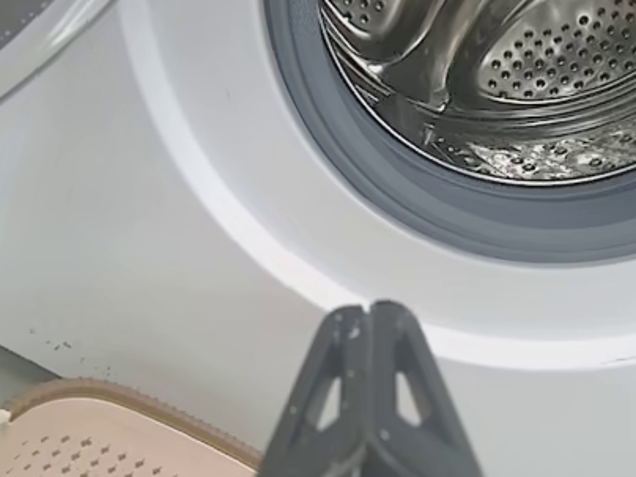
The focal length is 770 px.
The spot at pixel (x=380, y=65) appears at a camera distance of 0.865 metres.
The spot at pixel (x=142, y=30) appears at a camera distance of 0.464 metres.
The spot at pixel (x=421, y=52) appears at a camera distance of 0.859 metres.
